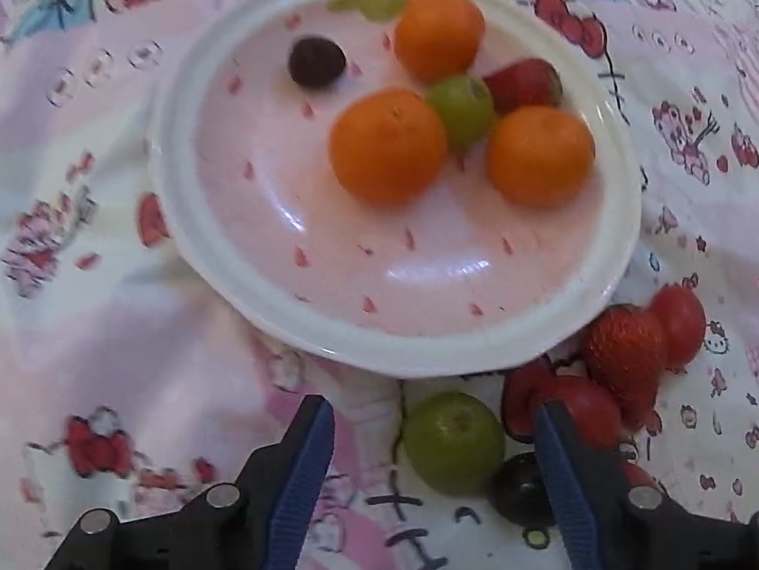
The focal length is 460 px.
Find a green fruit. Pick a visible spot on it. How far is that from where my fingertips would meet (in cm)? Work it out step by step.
Where the fingertips would meet: pixel (431, 411), depth ~ 13.1 cm
Green fruit: pixel (452, 436), depth ~ 13.2 cm
Forward = object depth - fingertip depth = 13.2 - 13.1 = 0.1 cm
Right of the fingertips ~ 0.6 cm
Down from the fingertips ~ 0.8 cm
Total distance = sqrt(forward**2 + right**2 + down**2) = sqrt(0.1**2 + 0.6**2 + 0.8**2) = 1.0 cm
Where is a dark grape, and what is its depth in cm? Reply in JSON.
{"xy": [316, 58], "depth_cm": 16.9}
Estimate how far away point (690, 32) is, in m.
0.252
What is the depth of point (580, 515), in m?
0.076
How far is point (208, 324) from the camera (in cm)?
13.2
